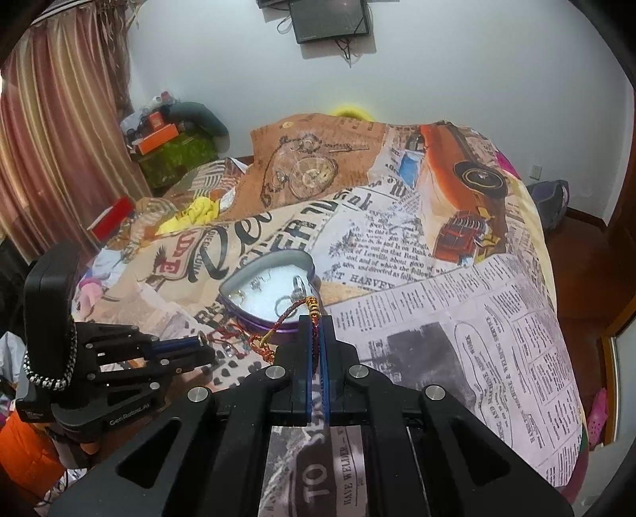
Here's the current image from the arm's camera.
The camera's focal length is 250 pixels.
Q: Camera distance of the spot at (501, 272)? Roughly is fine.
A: 22 cm
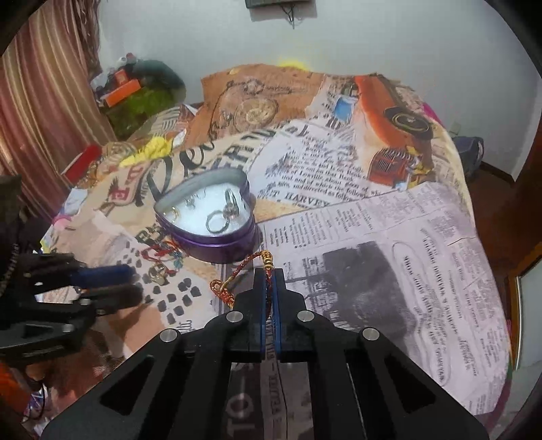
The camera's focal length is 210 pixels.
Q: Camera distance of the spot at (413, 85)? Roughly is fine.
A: 84 cm
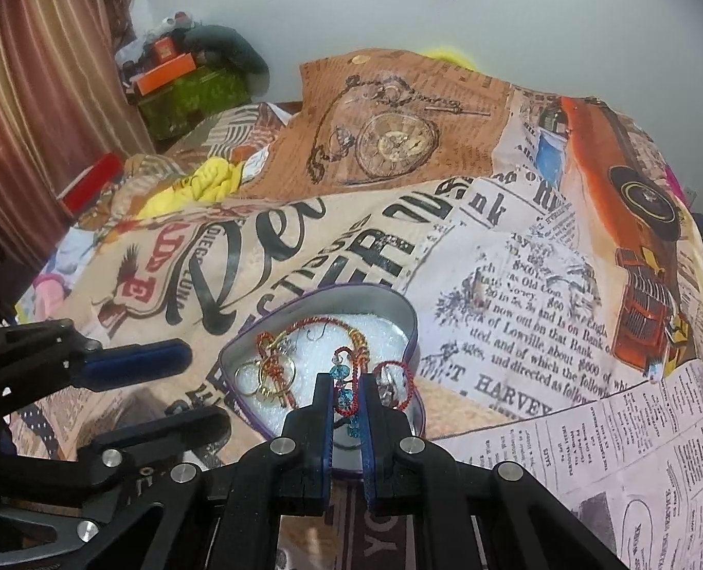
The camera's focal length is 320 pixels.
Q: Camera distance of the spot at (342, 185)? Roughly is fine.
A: 45 cm
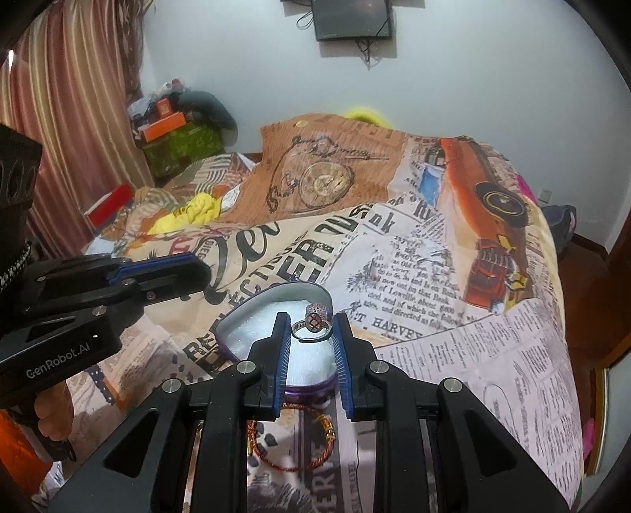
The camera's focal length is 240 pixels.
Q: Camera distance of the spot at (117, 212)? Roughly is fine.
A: 79 cm
